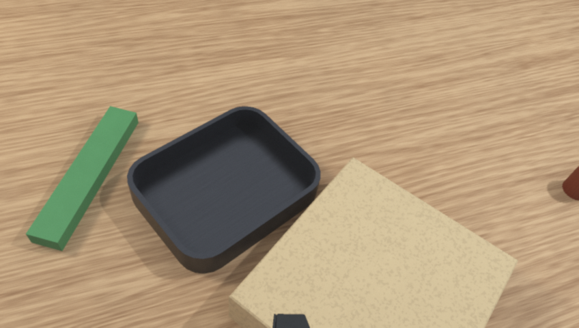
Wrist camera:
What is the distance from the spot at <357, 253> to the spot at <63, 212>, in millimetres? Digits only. 155
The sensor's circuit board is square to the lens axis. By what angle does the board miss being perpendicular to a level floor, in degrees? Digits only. 52
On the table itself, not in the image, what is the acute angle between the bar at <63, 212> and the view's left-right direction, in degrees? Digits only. 76
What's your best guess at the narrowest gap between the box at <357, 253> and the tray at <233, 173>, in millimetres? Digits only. 7
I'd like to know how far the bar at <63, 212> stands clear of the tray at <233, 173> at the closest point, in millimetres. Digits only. 18
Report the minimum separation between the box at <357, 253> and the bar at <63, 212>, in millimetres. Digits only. 94
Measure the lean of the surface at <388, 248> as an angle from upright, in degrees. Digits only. 90
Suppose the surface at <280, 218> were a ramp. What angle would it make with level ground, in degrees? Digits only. 90
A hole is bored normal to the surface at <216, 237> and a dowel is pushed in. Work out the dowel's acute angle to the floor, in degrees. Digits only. 90
